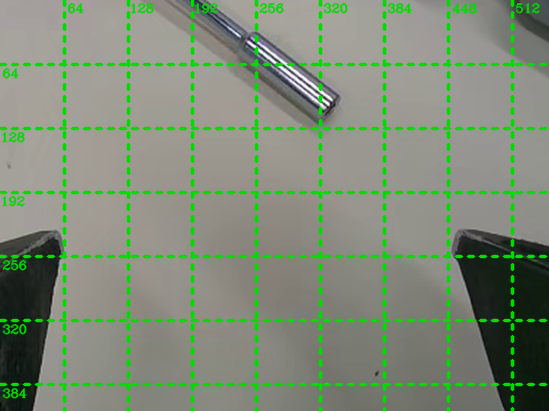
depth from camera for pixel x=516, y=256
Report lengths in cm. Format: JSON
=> {"value_cm": 8.6}
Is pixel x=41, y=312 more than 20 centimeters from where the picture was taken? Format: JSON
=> {"value": false}
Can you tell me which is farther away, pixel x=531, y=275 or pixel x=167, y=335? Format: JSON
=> {"value": "pixel x=167, y=335"}
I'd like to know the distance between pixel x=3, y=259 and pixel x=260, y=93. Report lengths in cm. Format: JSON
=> {"value_cm": 11.7}
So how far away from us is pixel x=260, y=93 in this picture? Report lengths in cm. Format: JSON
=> {"value_cm": 17.8}
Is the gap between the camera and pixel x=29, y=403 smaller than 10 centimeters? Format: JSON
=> {"value": true}
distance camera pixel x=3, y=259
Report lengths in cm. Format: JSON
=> {"value_cm": 7.4}
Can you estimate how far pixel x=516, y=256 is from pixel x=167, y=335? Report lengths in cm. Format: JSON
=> {"value_cm": 8.8}
